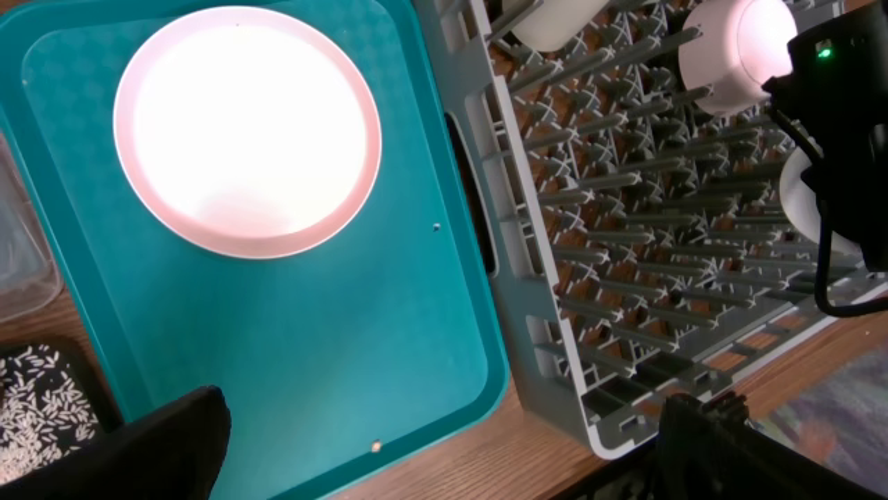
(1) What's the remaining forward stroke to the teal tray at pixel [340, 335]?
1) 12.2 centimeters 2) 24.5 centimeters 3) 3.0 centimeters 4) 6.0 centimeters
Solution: 2
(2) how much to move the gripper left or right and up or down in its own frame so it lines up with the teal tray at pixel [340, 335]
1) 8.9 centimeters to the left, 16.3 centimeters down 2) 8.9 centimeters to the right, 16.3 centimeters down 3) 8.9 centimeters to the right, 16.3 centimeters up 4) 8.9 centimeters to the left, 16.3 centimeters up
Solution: 1
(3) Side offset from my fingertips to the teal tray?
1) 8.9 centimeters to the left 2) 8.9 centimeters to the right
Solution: 1
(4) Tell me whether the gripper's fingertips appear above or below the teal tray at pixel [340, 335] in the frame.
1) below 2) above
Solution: 1
